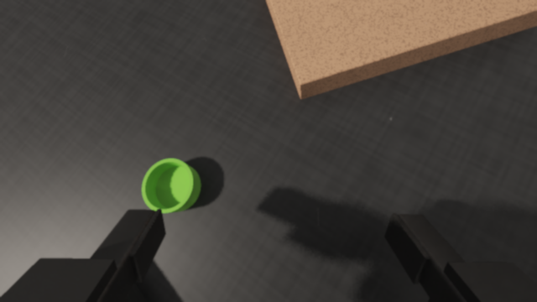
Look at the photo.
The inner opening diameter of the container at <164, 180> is 30 mm.
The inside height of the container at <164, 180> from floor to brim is 10 mm.
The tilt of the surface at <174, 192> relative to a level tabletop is 0°.
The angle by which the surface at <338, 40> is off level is 0°.
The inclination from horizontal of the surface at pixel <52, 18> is 0°.
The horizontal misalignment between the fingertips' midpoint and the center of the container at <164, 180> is 76 mm.
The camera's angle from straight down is 18°.
